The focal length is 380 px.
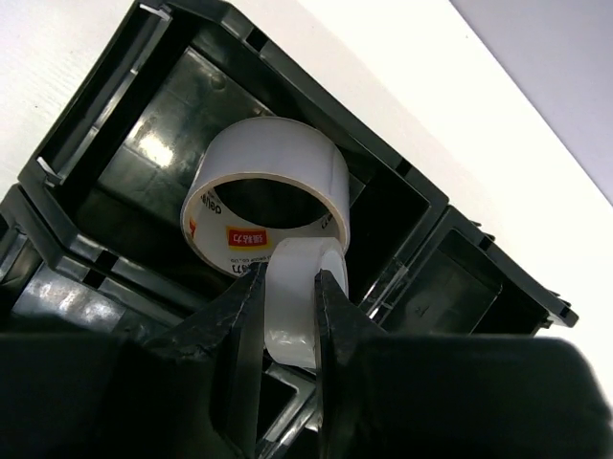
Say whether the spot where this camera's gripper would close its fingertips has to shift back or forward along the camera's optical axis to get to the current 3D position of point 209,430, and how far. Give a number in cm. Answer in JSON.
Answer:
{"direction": "back", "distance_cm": 7.9}

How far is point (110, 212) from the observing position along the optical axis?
22.3 cm

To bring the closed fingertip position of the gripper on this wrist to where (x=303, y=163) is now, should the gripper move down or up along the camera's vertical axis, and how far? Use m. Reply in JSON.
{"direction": "up", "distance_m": 0.048}

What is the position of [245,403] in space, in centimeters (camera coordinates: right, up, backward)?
(-1.7, -4.8, -10.5)

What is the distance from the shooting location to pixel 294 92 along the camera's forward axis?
0.553 ft

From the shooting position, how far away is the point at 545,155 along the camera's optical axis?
31.0 cm

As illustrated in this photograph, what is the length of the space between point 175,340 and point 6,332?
217 mm

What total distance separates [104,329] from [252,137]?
161mm

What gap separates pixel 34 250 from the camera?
0.633 ft

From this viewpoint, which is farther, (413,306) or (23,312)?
(413,306)

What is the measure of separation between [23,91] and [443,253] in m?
0.295

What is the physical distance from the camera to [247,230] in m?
0.237

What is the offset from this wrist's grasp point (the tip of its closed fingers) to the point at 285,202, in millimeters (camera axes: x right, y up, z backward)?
(-7, 36, -92)

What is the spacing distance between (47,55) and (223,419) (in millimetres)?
219

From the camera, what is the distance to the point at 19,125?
0.670ft

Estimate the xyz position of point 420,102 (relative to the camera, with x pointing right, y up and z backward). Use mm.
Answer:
(82, 93, -268)

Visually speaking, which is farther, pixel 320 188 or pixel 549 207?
pixel 549 207

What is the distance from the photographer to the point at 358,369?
0.143ft

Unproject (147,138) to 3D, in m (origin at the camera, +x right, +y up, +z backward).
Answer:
(-0.094, 0.056, -0.221)

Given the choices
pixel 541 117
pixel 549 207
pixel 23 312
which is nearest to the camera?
pixel 23 312

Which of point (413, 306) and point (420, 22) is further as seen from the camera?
point (413, 306)

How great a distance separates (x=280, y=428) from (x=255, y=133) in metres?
0.156

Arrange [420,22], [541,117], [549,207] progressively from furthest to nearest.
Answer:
[549,207] → [541,117] → [420,22]

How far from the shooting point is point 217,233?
0.218m

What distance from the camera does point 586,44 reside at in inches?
8.87

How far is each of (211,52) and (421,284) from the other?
0.224 metres

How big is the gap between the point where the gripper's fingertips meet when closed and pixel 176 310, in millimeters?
61
